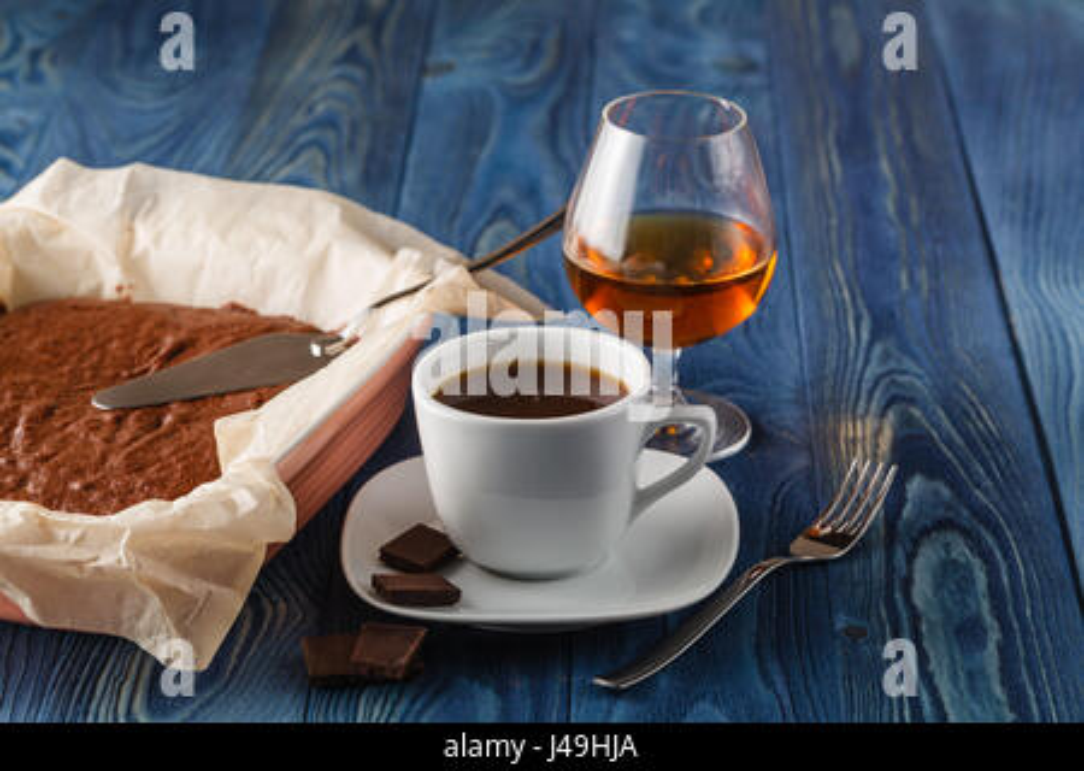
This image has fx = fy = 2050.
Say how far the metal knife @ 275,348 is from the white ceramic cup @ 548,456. 19.1 centimetres
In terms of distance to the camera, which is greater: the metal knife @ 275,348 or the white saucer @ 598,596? the metal knife
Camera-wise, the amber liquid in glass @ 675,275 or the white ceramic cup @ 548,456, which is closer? the white ceramic cup
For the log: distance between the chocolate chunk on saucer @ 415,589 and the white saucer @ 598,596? 6.5 centimetres
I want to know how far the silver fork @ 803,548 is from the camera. 76.4 centimetres
